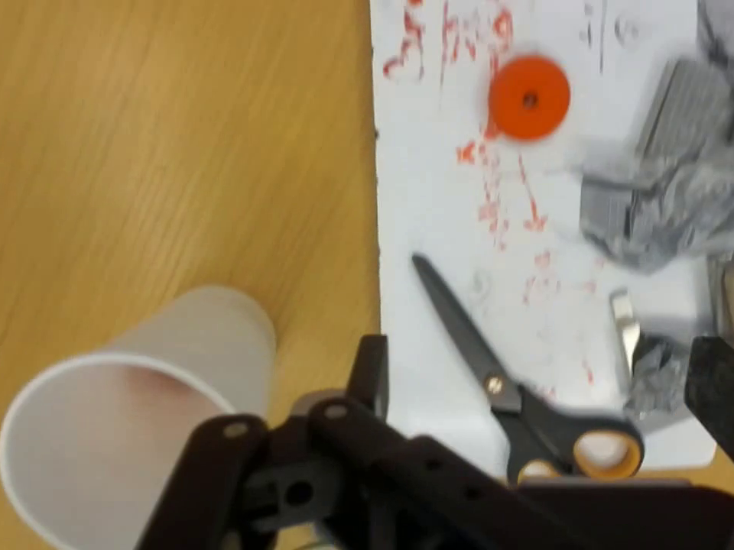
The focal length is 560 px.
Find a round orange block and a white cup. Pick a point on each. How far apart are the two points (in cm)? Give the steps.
Round orange block: at (528, 86), depth ≈ 25.2 cm
White cup: at (104, 417), depth ≈ 23.8 cm
Gap across the image ≈ 23.3 cm
Depth gap = 25.2 - 23.8 = 1.4 cm
Total distance = √(gap across the image² + depth gap²) = √(23.3² + 1.4²) = 23.3 cm
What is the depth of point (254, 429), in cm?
10.7
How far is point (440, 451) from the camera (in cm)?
9.5
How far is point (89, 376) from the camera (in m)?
0.226
